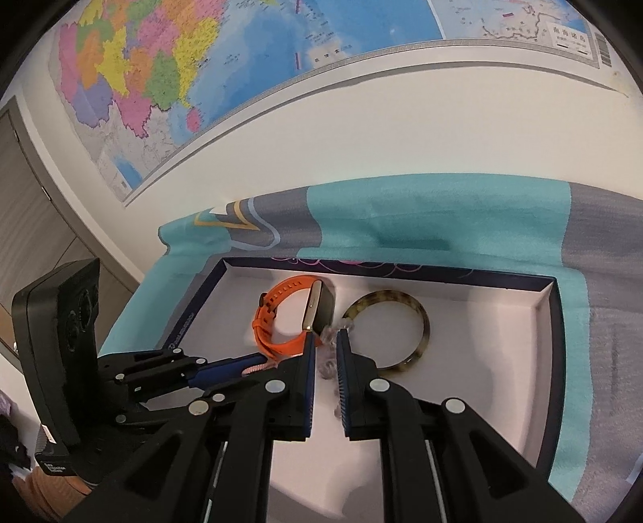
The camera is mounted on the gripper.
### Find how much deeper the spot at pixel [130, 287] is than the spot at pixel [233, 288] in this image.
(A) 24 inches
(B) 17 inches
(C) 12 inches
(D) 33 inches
D

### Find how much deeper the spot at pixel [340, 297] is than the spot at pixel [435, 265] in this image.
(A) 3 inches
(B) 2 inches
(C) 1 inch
B

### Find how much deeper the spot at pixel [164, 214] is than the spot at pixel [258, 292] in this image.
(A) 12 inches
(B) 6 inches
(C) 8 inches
C

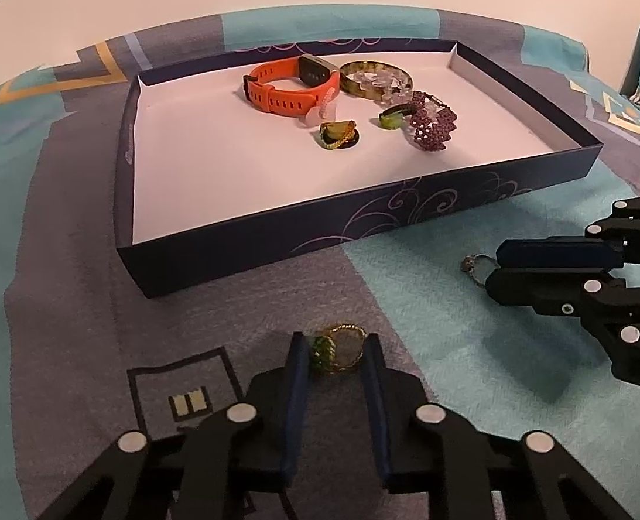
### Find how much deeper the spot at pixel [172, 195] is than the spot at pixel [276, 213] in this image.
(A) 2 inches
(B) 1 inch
A

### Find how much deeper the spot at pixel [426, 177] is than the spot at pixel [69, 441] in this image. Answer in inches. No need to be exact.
2 inches.

